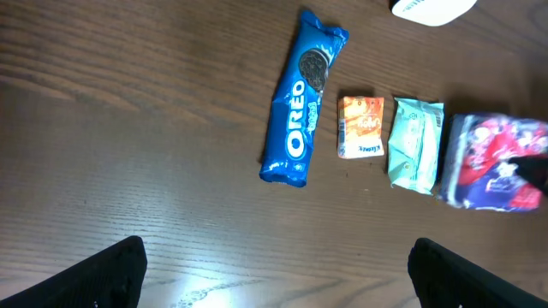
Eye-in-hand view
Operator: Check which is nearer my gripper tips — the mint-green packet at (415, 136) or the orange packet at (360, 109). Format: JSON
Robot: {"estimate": "orange packet"}
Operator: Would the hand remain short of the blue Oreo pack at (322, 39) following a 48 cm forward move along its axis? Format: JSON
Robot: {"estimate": false}
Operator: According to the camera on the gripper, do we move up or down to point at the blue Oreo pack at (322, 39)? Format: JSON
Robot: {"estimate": "up"}
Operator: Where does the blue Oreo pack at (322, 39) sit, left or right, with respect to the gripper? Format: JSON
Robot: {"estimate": "right"}
